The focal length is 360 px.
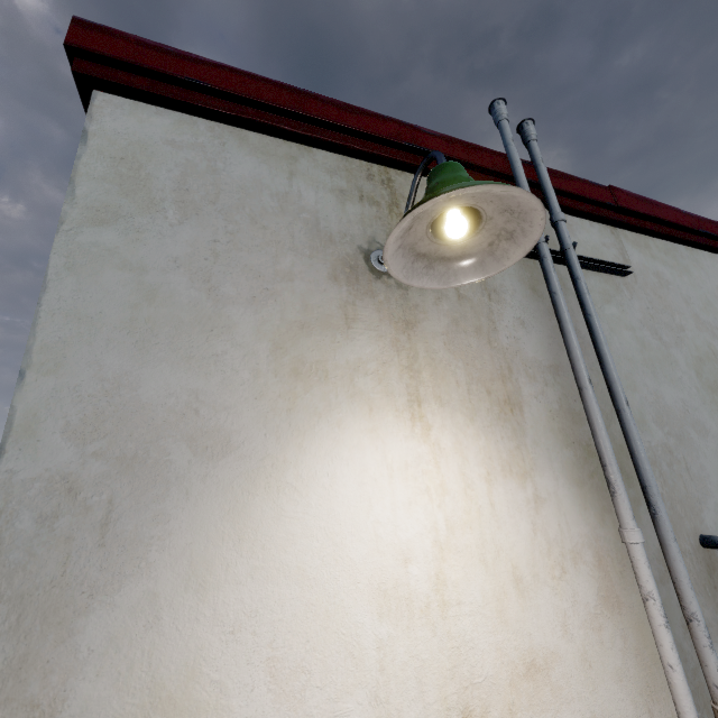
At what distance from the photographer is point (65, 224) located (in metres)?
1.18

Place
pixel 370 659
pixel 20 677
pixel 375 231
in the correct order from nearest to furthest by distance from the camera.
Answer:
pixel 20 677, pixel 370 659, pixel 375 231

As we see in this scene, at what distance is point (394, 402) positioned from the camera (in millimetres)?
1372

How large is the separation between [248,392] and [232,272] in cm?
46

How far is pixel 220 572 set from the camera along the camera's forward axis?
39.0 inches

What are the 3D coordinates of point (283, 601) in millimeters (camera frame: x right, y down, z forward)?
(-215, 689, 1019)

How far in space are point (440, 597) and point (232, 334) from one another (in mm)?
1116

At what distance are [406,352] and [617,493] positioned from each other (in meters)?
1.02

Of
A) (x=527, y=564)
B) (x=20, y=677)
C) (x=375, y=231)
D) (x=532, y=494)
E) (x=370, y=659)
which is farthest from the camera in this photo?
(x=375, y=231)

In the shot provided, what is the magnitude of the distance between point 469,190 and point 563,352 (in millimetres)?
1278

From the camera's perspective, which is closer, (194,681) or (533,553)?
(194,681)

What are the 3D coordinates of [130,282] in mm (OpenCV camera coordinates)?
(-755, -254, 1188)

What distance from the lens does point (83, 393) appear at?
103 cm

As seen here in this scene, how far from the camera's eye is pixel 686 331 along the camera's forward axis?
7.52 feet

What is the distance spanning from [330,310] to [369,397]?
14.9 inches

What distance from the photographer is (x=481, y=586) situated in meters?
1.24

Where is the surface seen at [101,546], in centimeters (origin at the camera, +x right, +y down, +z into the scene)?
(-66, 48, 92)

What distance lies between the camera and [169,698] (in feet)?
2.85

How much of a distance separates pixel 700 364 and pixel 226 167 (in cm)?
288

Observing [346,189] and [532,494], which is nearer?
[532,494]

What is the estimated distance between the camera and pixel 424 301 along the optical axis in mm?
1609

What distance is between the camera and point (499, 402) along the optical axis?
1554mm
